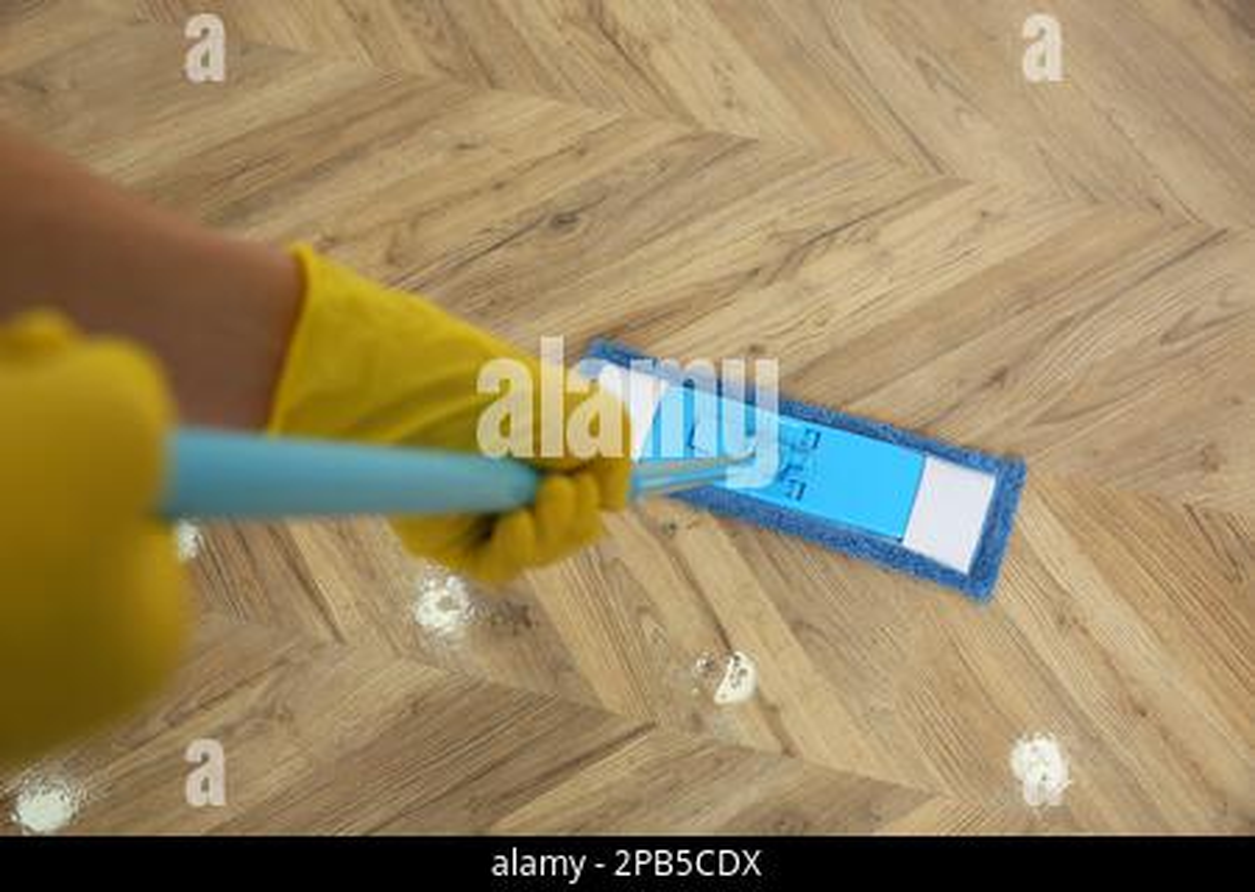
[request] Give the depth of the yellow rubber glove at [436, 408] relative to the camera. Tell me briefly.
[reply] About 3.7ft.
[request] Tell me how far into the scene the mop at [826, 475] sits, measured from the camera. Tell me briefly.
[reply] Looks like 5.3ft.
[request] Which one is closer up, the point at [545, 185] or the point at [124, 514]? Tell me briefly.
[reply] The point at [124, 514], by the look of it.
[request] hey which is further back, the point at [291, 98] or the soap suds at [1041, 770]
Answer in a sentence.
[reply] It's the point at [291, 98].
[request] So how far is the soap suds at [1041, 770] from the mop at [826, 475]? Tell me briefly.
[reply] Just about 1.0ft.
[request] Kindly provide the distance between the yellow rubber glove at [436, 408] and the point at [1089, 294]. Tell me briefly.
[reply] approx 2.6ft
